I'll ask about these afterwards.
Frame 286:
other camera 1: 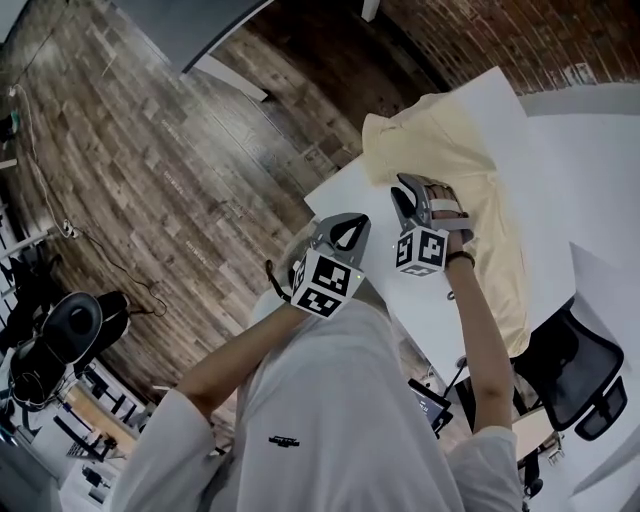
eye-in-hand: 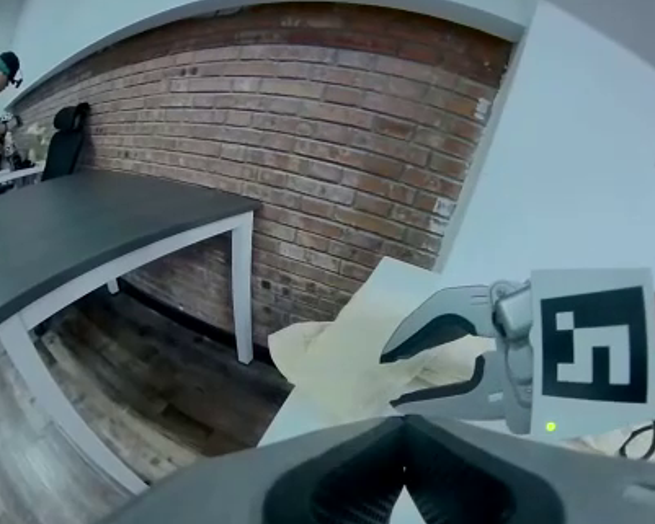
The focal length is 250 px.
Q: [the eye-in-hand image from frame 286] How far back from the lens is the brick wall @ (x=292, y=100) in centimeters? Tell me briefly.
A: Estimated at 76.5cm.
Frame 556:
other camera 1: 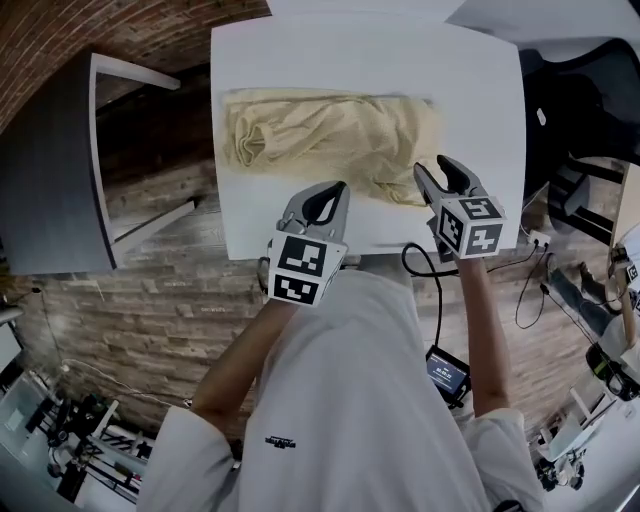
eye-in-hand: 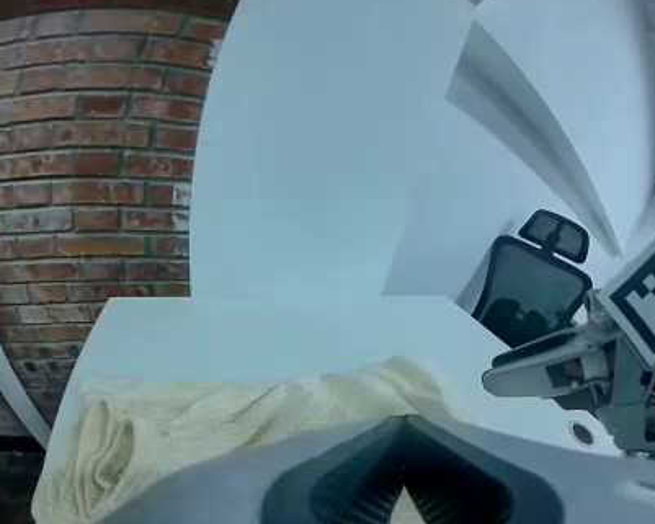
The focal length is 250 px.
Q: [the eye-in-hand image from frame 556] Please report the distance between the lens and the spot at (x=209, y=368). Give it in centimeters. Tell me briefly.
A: The camera is 31.2cm from the spot at (x=209, y=368).
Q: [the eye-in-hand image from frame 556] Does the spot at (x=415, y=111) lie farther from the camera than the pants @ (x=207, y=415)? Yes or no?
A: yes
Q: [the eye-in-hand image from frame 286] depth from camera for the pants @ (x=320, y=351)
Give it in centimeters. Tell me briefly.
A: Roughly 26.4cm from the viewpoint.
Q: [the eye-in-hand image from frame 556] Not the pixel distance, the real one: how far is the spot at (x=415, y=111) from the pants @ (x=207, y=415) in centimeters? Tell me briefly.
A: Close to 58.6cm.
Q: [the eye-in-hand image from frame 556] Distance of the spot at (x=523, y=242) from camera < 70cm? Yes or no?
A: no
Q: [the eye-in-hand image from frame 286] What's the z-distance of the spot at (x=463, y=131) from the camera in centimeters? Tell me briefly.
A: It's roughly 59.5cm from the lens.
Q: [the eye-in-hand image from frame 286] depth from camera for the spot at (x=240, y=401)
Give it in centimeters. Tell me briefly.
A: The depth is 97.6cm.
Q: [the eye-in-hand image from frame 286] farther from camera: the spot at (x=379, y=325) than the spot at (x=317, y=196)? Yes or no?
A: no
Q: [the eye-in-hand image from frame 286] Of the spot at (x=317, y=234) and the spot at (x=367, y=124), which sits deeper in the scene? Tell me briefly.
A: The spot at (x=317, y=234) is further away.
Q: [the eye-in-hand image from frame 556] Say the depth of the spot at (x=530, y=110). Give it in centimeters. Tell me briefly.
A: Roughly 65.3cm.
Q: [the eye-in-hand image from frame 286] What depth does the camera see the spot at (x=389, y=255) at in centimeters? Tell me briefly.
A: Depth: 79.1cm.
